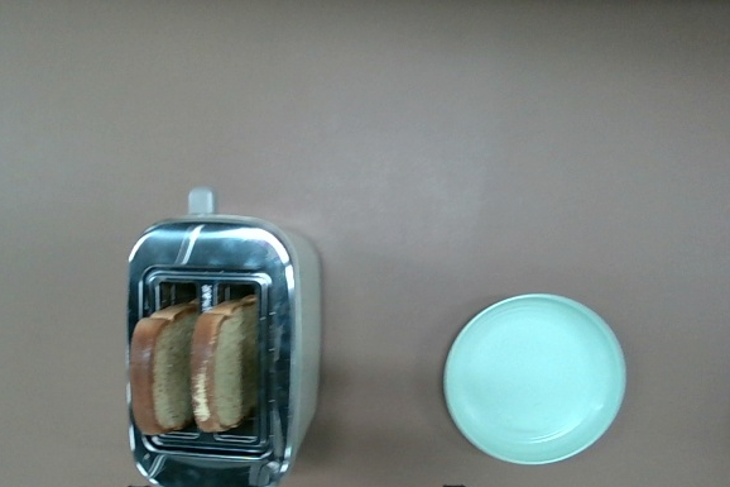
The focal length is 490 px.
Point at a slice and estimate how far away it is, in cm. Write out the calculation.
Location: (162, 338)
Opposite edges: (158, 433), (166, 307)
Apparent span = √((166 - 158)² + (433 - 307)²) = 126 px
Real span ≈ 10.5 cm
Distance = focal length × real span / apparent span = 490 × 10.5 / 126 = 40.8 cm
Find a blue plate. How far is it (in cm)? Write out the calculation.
Location: (534, 373)
Opposite edges: (445, 378), (624, 378)
Apparent span = 624 - 445 = 179 px
Real span ≈ 20.1 cm
Distance = focal length × real span / apparent span = 490 × 20.1 / 179 = 55.0 cm
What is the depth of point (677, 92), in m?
0.531
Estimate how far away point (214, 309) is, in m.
0.406
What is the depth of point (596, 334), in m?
0.553
